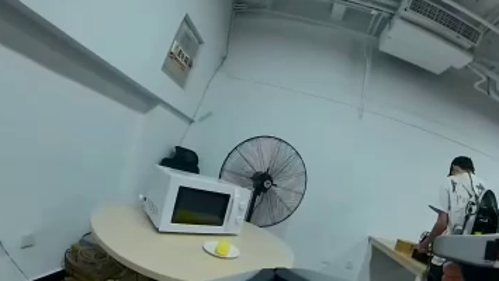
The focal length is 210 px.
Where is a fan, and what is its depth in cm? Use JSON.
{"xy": [264, 165], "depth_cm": 182.8}
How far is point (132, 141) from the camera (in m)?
1.612
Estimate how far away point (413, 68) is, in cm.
227.0
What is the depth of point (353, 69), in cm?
232.7
